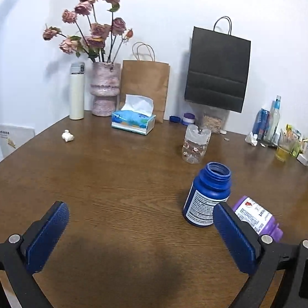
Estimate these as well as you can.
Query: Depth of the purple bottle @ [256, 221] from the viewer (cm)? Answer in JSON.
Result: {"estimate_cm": 20.1}
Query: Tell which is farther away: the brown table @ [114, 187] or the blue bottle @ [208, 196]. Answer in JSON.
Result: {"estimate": "brown table"}
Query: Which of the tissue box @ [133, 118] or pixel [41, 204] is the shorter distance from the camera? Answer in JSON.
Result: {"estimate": "pixel [41, 204]"}
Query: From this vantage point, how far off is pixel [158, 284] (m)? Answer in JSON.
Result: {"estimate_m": 0.161}
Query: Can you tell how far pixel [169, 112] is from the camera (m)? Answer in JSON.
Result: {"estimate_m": 0.784}
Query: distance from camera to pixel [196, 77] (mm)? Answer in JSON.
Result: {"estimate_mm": 599}
